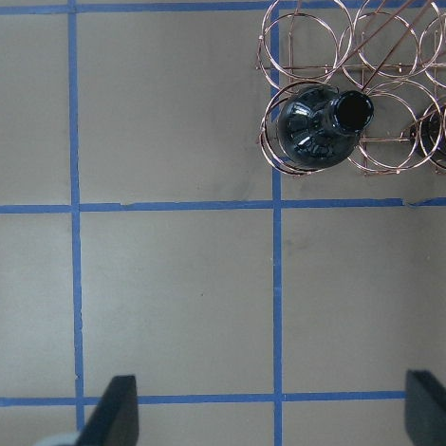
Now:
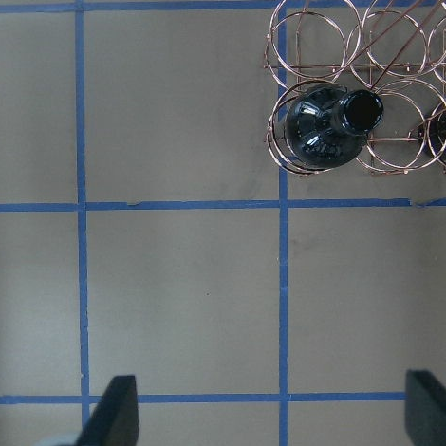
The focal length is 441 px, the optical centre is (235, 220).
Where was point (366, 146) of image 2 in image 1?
[358, 146]
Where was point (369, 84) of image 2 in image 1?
[361, 85]
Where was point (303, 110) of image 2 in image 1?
[295, 111]
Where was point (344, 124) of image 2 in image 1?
[335, 125]
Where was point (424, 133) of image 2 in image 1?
[416, 133]
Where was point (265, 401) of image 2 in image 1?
[259, 402]
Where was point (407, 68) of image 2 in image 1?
[399, 69]
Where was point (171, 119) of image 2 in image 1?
[164, 120]
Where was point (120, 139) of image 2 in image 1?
[113, 141]
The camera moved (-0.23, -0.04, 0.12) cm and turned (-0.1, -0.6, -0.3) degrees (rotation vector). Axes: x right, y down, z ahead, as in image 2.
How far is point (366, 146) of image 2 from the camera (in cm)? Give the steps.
Same point in image 1: (358, 146)
Lens distortion: small
Corrected for the turn = (358, 146) rotated by (0.1, 0.6, 0.3) degrees = (363, 146)
Parallax in x = 363 - 366 = -3 px, too small to triangulate
Depth ~ 53.0 cm
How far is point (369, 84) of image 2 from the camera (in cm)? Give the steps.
Same point in image 1: (361, 85)
Lens distortion: small
Corrected for the turn = (361, 85) rotated by (0.1, 0.6, 0.3) degrees = (367, 84)
Parallax in x = 367 - 369 = -2 px, too small to triangulate
Depth ~ 51.9 cm
